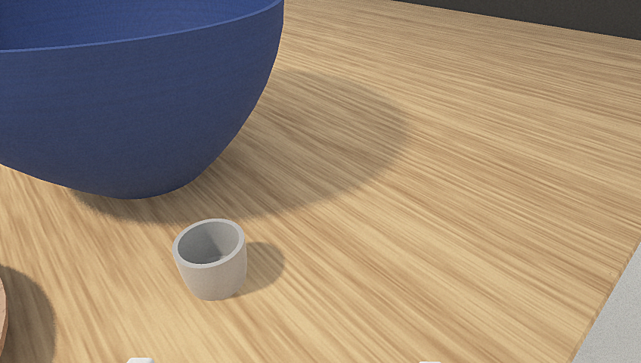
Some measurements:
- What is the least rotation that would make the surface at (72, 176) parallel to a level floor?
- 54 deg
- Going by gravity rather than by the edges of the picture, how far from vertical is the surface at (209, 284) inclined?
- 4 deg
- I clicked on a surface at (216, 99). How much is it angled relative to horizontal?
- 67 deg
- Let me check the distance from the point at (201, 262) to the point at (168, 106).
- 9.7 centimeters
